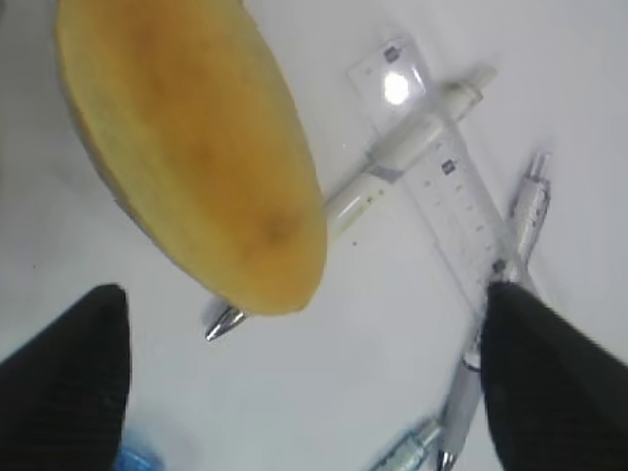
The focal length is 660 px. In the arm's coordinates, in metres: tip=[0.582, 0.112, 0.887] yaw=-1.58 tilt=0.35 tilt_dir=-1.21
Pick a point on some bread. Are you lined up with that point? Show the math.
Bread: at (187, 116)
Where the gripper would land: (231, 221)
Offset right in the picture: about -0.011 m
Offset up in the picture: about 0.028 m
Picture right, in the arm's axes = (cos(yaw), sin(yaw)) = (cos(-1.58), sin(-1.58)) = (-0.009, -1.000)
Picture up, in the arm's axes = (-sin(yaw), cos(yaw)) = (1.000, -0.009)
Move = offset right * picture right + offset up * picture up = -0.011 * (-0.009, -1.000) + 0.028 * (1.000, -0.009) = (0.028, 0.011) m
Goal = tip + move = (0.582, 0.112) + (0.028, 0.011) = (0.610, 0.123) m
Length of the move = sqrt(0.028^2 + 0.011^2) = 0.030 m
Lined up (within 0.02 m)? 0.030 >= 0.02, so no
